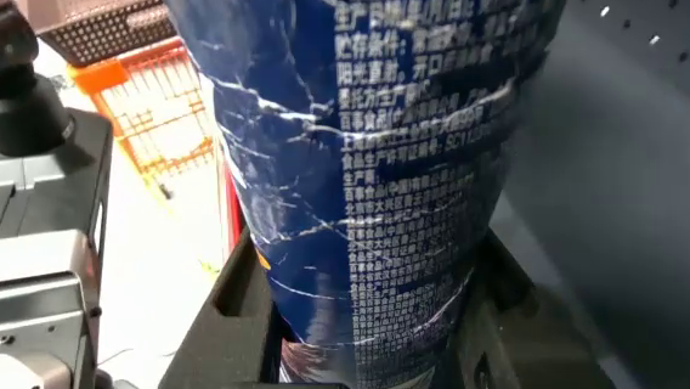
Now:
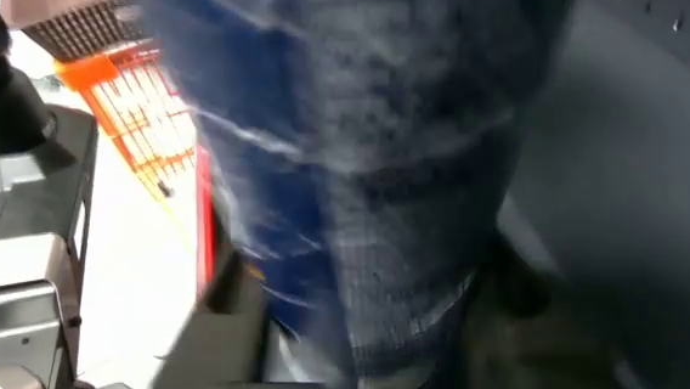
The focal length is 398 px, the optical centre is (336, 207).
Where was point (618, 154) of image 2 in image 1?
[599, 156]
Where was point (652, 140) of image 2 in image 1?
[629, 144]
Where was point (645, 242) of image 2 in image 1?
[621, 231]
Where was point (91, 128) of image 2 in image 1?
[107, 130]
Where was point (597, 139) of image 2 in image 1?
[581, 142]
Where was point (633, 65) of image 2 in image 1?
[614, 77]
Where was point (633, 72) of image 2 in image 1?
[614, 83]
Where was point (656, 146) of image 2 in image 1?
[632, 149]
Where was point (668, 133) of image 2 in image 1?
[643, 137]
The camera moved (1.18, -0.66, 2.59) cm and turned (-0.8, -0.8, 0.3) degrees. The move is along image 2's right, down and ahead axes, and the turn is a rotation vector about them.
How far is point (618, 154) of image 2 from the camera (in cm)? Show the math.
In image 1: (599, 156)
Lens distortion: small
Without the rotation = (599, 156) rotated by (0.8, 0.8, -0.3) degrees = (607, 148)
Shift in x = 607 - 618 = -11 px
Pixels from centre = 607 - 336 = 271 px
Depth = (focal length * move right - pixels from centre * move ahead) / shift = (398 * 1.18 - 271 * 2.59) / (-11) = (469.64 - 701.89) / (-11) = -232.25 / (-11) = 21.1 cm
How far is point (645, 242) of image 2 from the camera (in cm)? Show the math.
In image 1: (621, 231)
Lens distortion: small
Without the rotation = (621, 231) rotated by (0.8, 0.8, -0.3) degrees = (629, 224)
Shift in y = 224 - 242 = -18 px
Pixels from centre = 224 - 207 = 17 px
Depth = (focal length * move down - pixels from centre * move ahead) / shift = (398 * (-0.66) - 17 * 2.59) / (-18) = (-262.68 - 44.03) / (-18) = -306.71 / (-18) = 17.0 cm
